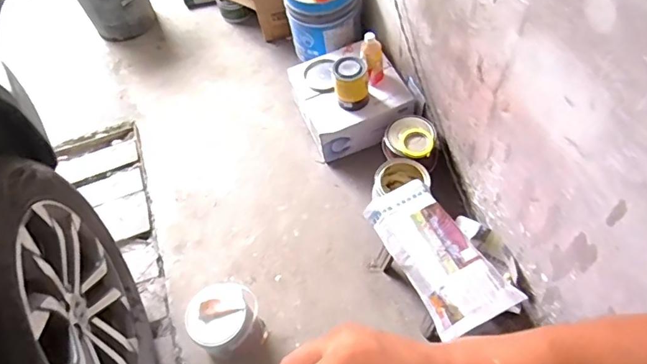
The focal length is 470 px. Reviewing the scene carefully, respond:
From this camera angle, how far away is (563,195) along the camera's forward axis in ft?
3.202

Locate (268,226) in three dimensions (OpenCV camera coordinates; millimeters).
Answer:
(-176, 141, 1519)

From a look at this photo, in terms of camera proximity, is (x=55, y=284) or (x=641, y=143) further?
(x=55, y=284)

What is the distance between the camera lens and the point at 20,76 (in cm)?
209.8

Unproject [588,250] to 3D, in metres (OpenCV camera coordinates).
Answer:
(0.536, 0.139, 0.957)

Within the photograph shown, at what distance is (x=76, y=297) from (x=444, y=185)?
1.041 metres

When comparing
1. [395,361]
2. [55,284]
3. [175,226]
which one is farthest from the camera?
[175,226]

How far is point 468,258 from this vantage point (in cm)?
113.3

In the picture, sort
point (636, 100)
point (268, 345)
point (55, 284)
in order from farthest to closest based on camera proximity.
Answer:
point (268, 345), point (55, 284), point (636, 100)

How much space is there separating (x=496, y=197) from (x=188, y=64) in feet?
4.607

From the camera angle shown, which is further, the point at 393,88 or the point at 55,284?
the point at 393,88

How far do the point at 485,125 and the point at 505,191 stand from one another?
17.6 centimetres

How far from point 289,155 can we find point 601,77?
3.542ft

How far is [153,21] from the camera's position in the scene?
2.159 m

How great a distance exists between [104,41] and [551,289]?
2.084m

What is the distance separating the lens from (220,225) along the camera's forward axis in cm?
154.6

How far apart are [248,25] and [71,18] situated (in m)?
0.928

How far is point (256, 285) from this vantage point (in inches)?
56.43

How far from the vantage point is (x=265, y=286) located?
55.95 inches

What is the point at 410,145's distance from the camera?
1.445 m

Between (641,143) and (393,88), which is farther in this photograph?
(393,88)

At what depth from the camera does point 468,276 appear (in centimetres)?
111.5

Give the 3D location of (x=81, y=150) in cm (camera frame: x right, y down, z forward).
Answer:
(-92.6, -12.3, 182.6)
